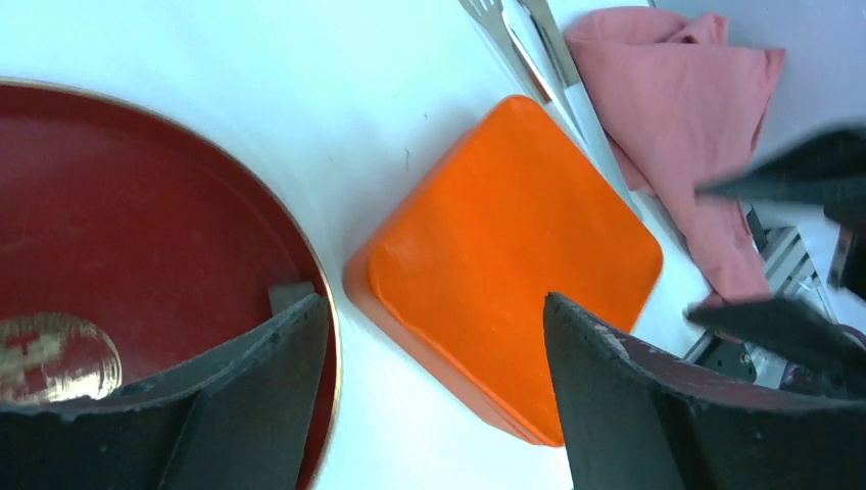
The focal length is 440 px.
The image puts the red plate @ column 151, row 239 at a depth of 9.9 inches.
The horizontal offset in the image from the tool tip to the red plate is 6.4 inches to the left.
